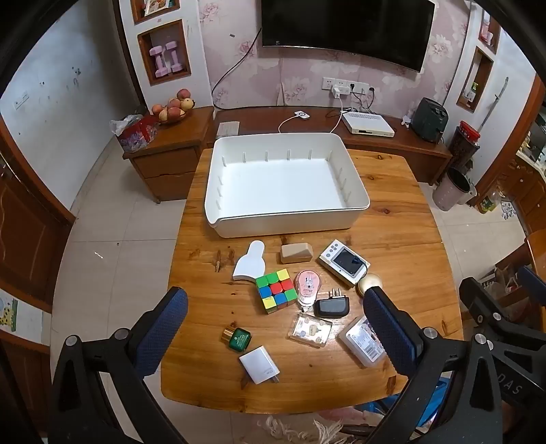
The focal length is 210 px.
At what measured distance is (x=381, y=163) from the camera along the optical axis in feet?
1.844

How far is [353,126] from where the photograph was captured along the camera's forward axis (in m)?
1.087

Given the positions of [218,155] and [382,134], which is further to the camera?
[382,134]

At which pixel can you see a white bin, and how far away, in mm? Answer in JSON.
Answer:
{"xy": [286, 215], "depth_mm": 364}

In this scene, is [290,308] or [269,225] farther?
[269,225]

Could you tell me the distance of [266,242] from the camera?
16.82 inches

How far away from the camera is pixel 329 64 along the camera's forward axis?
99.0cm

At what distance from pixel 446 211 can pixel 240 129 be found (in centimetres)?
166.7

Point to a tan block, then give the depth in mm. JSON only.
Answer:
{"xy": [296, 253], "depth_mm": 374}

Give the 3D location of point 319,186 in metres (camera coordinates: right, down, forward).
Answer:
(0.113, -0.104, 0.503)

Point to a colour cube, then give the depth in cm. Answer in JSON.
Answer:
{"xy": [276, 295], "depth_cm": 31.9}

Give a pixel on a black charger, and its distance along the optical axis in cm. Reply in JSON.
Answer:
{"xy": [331, 306], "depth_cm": 33.7}

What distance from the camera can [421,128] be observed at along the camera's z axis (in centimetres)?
111.7

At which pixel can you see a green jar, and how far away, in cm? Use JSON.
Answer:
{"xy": [238, 338], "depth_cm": 29.8}

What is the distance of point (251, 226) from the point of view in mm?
391

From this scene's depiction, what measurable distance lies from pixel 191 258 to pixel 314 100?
1343 millimetres

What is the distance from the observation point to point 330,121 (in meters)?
1.185

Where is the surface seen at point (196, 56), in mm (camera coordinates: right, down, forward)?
(-434, -968, 827)

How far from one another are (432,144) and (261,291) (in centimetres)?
163.2

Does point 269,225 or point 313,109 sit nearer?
point 269,225

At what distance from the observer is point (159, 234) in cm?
119.5

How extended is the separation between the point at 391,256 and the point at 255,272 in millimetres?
296

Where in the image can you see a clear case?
(310, 331)
